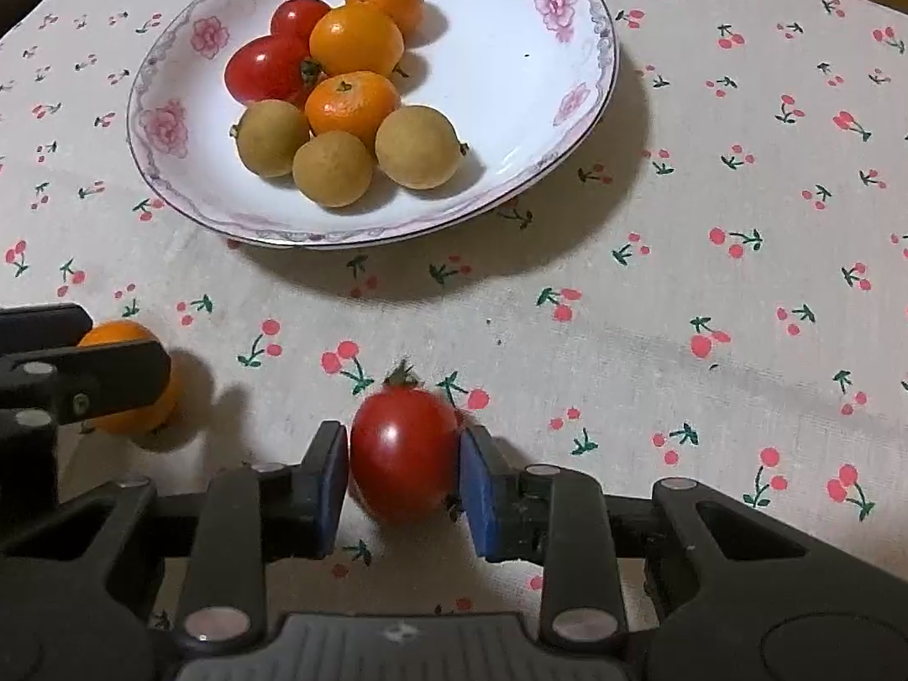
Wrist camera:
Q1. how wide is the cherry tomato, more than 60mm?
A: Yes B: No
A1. B

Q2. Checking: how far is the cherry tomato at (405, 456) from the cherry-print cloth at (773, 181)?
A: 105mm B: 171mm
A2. B

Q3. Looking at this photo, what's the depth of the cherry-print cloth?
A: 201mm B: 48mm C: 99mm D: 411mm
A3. A

